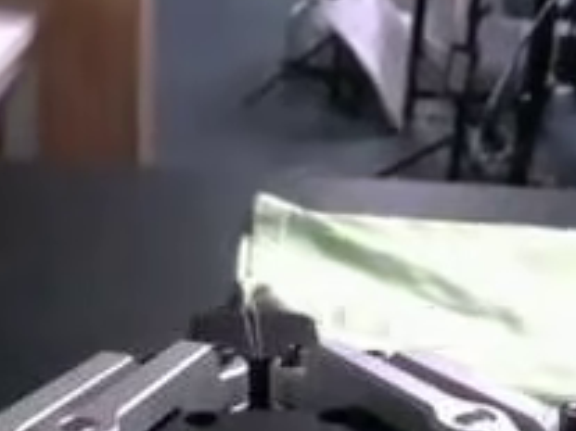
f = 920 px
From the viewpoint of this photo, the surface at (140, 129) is 40.2 in away.
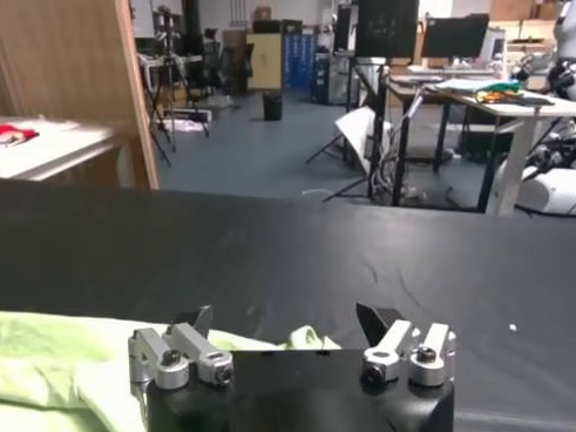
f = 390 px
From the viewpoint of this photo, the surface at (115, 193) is 25.7 in away.
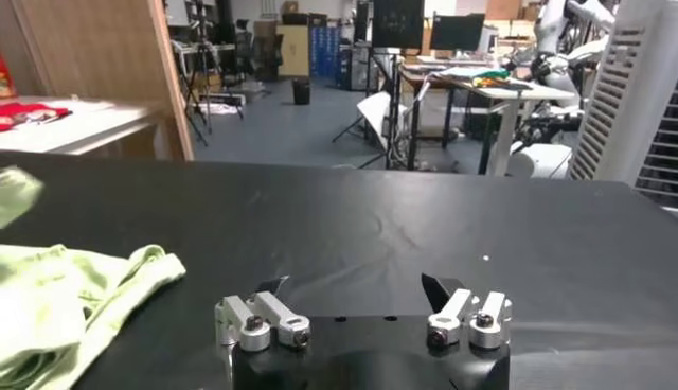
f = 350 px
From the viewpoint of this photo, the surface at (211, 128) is 150.0 in away.
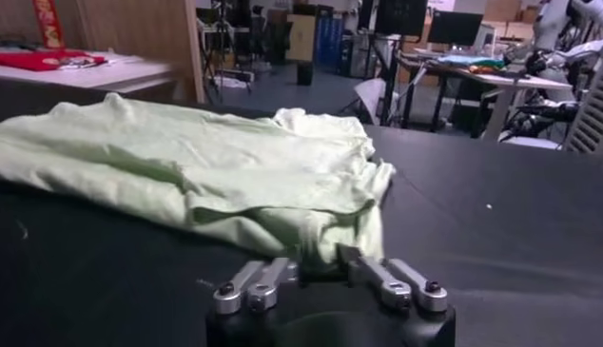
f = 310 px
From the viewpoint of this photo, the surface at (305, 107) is 150.2 in away.
